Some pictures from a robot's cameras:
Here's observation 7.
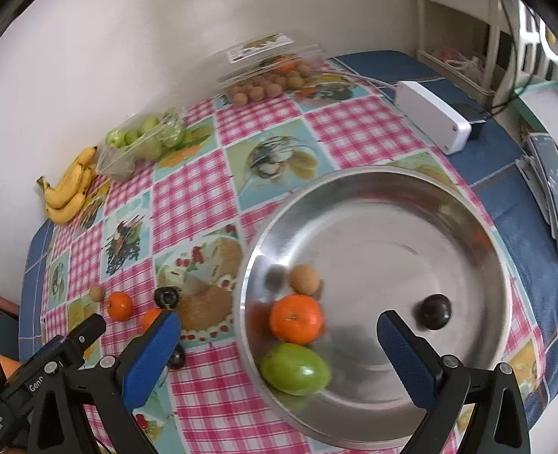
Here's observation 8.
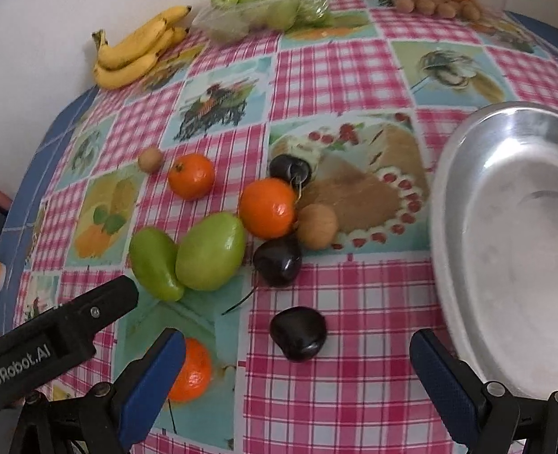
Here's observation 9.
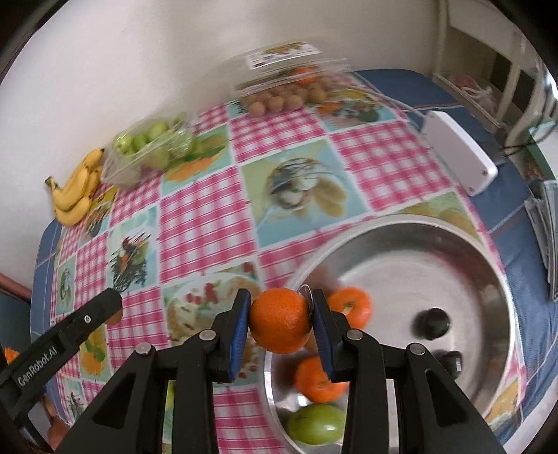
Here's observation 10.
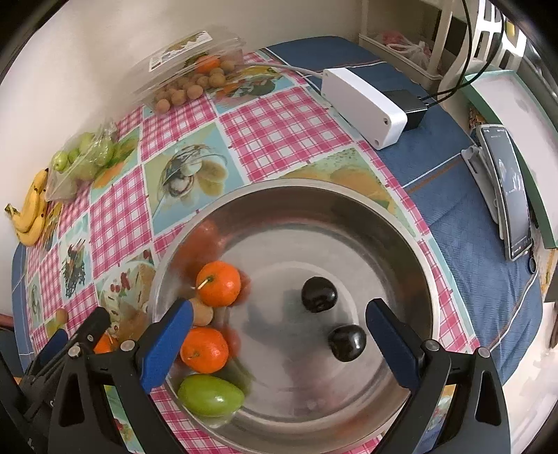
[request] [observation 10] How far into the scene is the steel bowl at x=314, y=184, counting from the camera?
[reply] around 164 mm
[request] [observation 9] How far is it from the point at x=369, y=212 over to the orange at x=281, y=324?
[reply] around 154 mm
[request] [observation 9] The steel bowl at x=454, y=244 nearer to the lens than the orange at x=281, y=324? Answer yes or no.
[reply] no
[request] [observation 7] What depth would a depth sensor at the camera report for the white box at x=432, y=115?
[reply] around 220 mm
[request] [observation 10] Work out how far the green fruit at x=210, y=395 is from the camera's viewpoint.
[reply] around 124 mm
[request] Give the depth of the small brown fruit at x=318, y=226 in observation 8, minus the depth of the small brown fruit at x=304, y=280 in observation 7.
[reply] -32 mm
